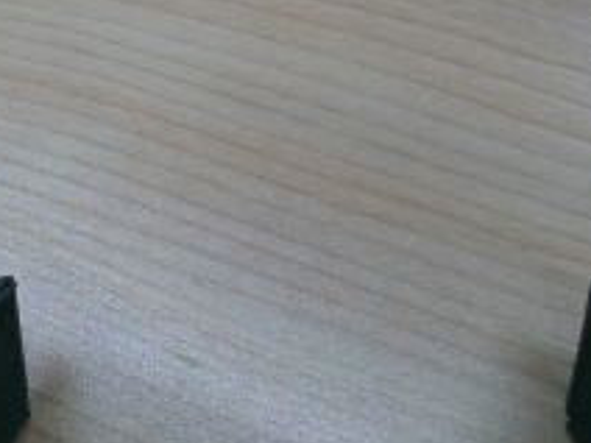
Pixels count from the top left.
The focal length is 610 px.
(1) Are the camera and the spot at pixel (101, 15) separated by more than 33 centimetres? Yes or no?
Solution: no
(2) What distance is the spot at pixel (227, 9) from the camera at? Roughly is fine. Write numbers in words.
Solution: fourteen centimetres
(3) Depth comparison between the spot at pixel (257, 321) and the spot at pixel (489, 104): which is farther?
Solution: the spot at pixel (489, 104)
